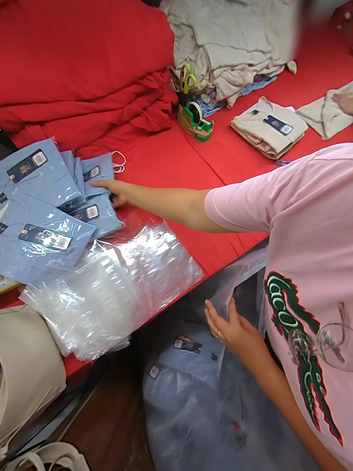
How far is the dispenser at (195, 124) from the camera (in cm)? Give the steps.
Edge pixels: (179, 104), (211, 137)
Real size ~ 19.2 cm
Size in the image = sqrt((211 - 179)**2 + (137 - 104)**2) = 46 px
Focal length ~ 160 px
Depth = focal length * real size / size in the image = 160 * 19.2 / 46 = 66.8 cm
